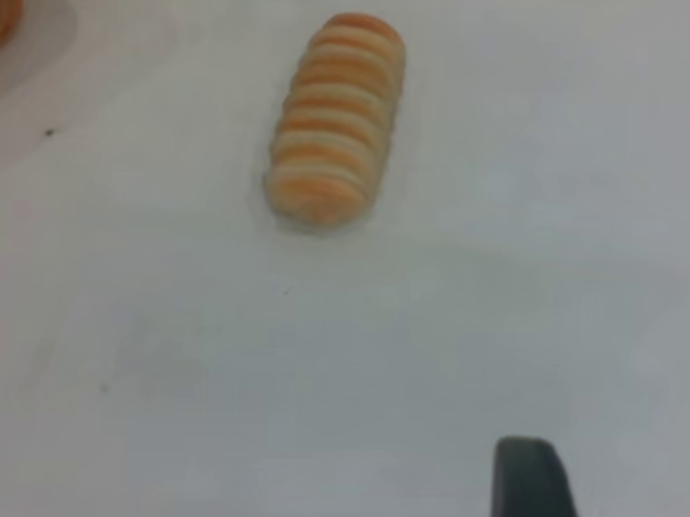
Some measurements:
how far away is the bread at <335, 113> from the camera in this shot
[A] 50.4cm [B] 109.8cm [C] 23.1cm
A
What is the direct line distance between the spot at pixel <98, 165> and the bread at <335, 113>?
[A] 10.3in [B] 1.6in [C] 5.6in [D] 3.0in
C
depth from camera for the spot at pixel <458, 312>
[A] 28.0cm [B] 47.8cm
B
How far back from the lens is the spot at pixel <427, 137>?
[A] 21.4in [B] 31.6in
A
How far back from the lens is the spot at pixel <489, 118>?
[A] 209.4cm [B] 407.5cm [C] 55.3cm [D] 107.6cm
C
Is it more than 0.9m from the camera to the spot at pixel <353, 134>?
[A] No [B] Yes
A
